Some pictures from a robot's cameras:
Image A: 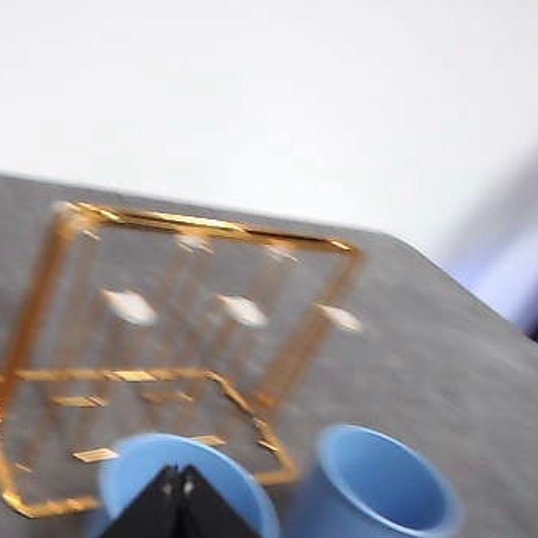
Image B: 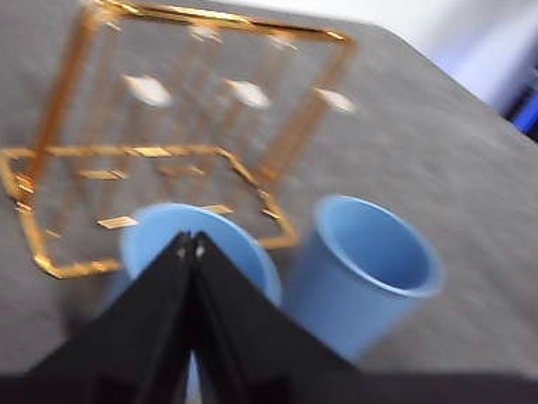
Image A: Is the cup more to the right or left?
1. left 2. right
2
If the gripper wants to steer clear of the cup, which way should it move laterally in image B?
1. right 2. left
2
